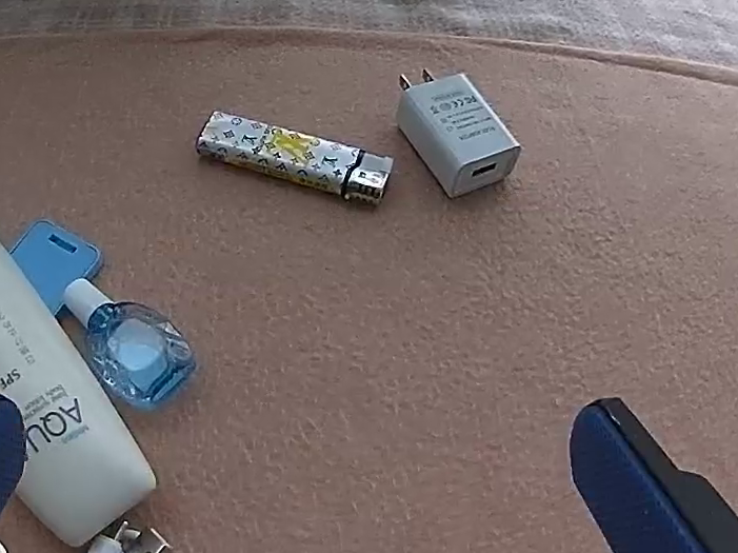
if the fingers only open to 9 cm, is the white charger plug too wide for them? Reply YES or NO.
NO

How do I get the white charger plug at <446, 119> to the location of the patterned lighter at <346, 171>? Answer in camera directions: left/right, up/down, forward/back. [centimeters]
4.3 cm left, 2.2 cm down, 0.2 cm back

